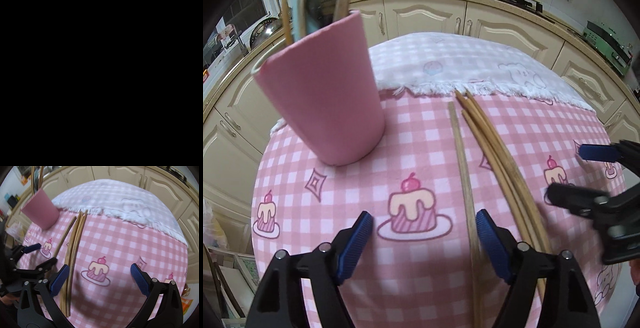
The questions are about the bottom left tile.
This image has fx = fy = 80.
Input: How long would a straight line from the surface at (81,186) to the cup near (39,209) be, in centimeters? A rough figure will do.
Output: 21
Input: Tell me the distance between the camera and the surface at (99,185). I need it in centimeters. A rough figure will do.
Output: 23
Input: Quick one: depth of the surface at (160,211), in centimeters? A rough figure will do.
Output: 15
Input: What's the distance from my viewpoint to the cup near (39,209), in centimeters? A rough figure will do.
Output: 13
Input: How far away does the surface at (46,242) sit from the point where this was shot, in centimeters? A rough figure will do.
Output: 17
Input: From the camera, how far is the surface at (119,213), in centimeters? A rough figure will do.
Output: 16
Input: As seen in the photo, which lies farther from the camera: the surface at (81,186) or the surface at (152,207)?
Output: surface at (81,186)
